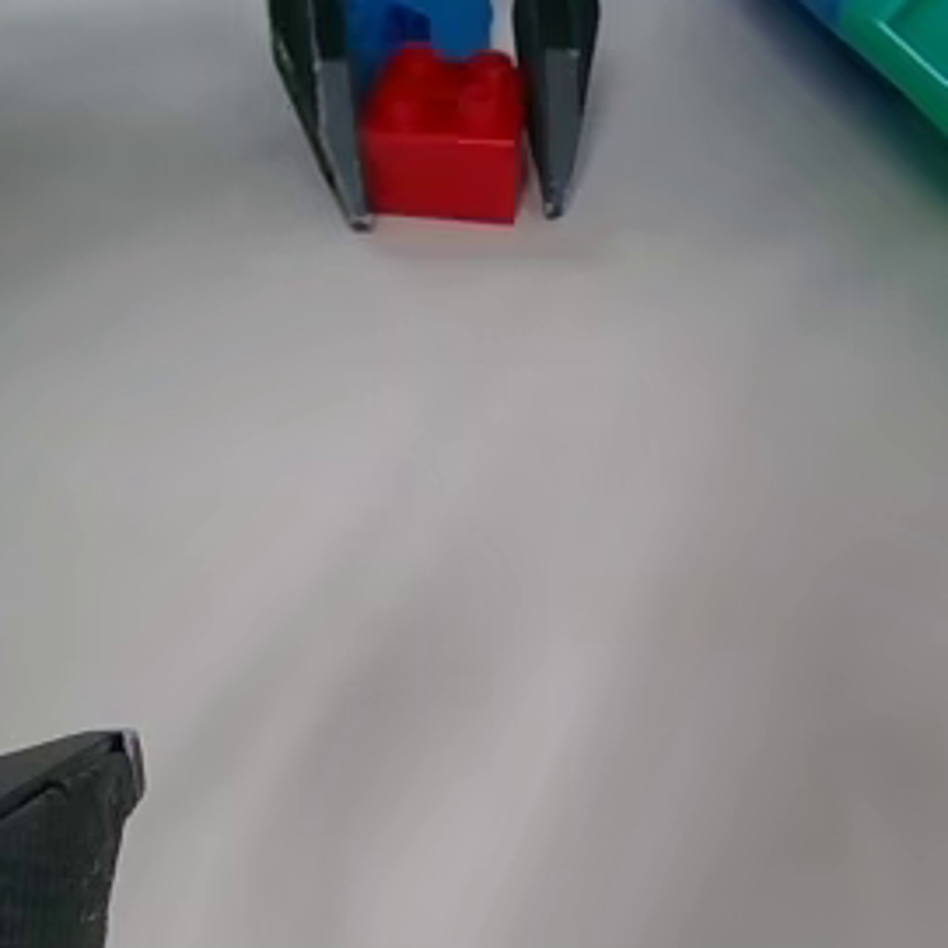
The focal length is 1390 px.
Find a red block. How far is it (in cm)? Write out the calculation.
Pixel: (442, 124)
Edges: (361, 127), (518, 139)
Size in pixels = sqrt((518 - 361)^2 + (139 - 127)^2) = 157 px
Actual size ≈ 3.1 cm
Distance from the camera = focal length * actual size / size in pixels = 1390 * 3.1 / 157 = 27.4 cm
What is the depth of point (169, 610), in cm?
21.3
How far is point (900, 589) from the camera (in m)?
0.217
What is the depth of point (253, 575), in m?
0.218
